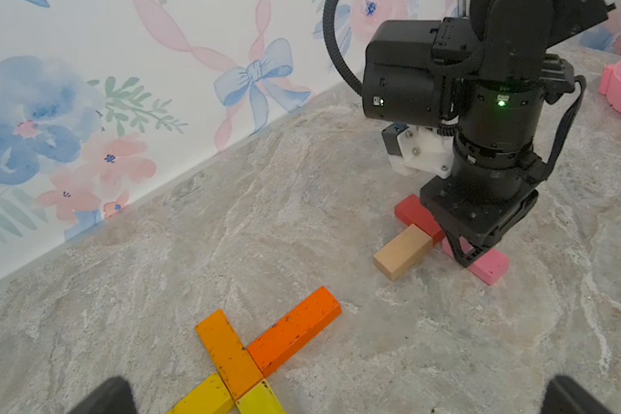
fingertips to the bare wood block @ (410, 246) under 6.5 inches? Answer yes or no.
No
fingertips to the yellow block @ (203, 407) under 6 inches? Answer yes or no.
No
fingertips to the pink block @ (499, 261) under 7.2 inches? Answer yes or no.
No
